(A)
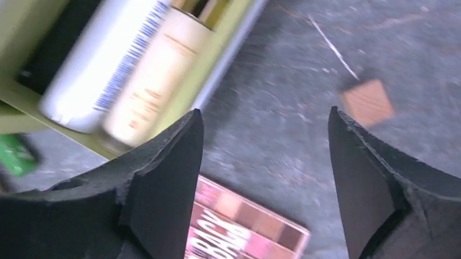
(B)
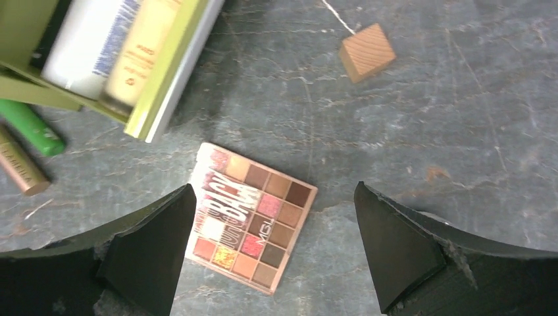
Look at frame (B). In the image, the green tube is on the left.
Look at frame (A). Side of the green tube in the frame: left.
